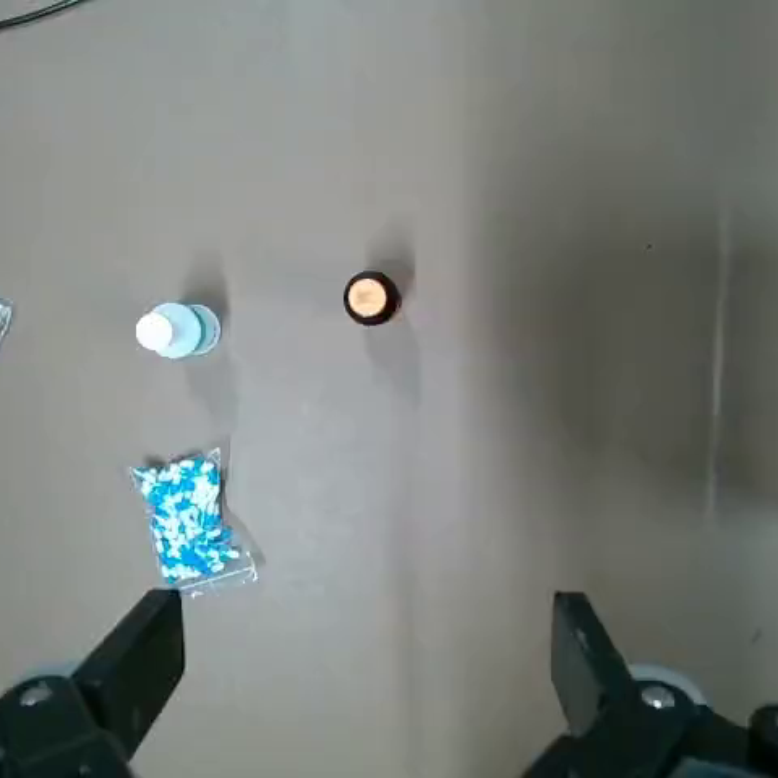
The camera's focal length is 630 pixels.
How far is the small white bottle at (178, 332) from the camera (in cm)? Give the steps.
Real size ~ 4.4 cm
Endpoints: (178, 303), (178, 357)
Size in pixels = 357 - 303 = 54 px
Depth = focal length * real size / size in pixels = 630 * 4.4 / 54 = 51.3 cm
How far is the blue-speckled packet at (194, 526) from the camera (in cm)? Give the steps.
Real size ~ 12.5 cm
Endpoints: (175, 461), (211, 582)
Size in pixels = sqrt((211 - 175)**2 + (582 - 461)**2) = 126 px
Depth = focal length * real size / size in pixels = 630 * 12.5 / 126 = 62.5 cm
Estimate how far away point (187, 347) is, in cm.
52.5
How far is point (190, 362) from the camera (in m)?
0.59
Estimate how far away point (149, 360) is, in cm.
59.1
